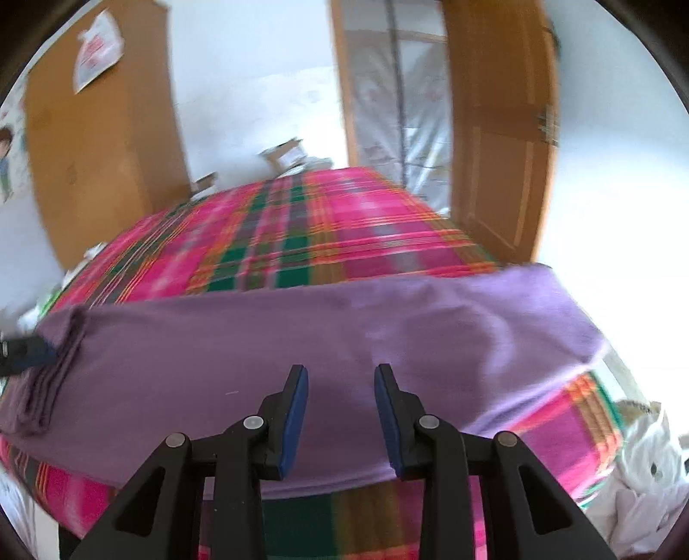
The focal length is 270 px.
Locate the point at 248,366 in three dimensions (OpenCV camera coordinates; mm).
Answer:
(-56, 39, 148)

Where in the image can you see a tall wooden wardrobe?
(103, 164)

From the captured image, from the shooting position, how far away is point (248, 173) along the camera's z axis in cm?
137.3

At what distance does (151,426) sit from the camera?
11.4 centimetres

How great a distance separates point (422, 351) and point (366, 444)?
61mm

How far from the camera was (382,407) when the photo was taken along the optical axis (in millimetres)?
93

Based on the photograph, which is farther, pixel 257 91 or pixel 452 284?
pixel 257 91

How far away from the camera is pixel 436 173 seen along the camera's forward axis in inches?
70.85

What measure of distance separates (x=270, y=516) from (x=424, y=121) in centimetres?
211.2

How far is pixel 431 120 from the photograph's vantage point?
152.3 centimetres

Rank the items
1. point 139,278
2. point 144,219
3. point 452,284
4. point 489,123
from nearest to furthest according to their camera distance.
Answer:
point 452,284 → point 139,278 → point 144,219 → point 489,123

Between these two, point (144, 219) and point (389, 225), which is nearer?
point (389, 225)

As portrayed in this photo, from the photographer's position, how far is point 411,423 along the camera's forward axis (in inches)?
2.97

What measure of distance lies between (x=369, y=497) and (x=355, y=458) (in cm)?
2.2

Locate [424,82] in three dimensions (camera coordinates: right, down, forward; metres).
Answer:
(0.586, -1.563, 1.325)

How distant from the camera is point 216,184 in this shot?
1329 millimetres

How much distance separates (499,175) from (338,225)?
134.8 cm

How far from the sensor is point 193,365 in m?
0.151
